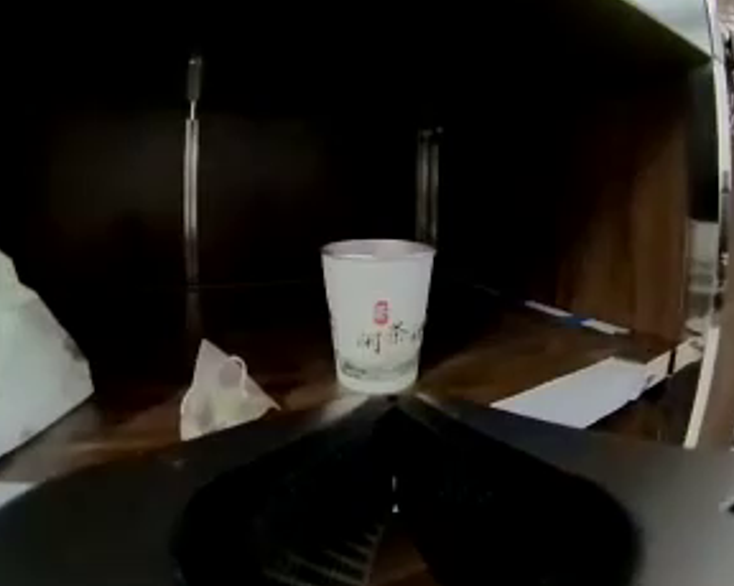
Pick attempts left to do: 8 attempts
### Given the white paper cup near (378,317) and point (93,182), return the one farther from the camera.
point (93,182)

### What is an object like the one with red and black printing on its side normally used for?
It is normally used for holding drinks.

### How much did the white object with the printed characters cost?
The photo can't tell that.

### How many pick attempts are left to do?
There are 8 attempts left to do.

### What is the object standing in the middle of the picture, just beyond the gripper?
A white paper cup

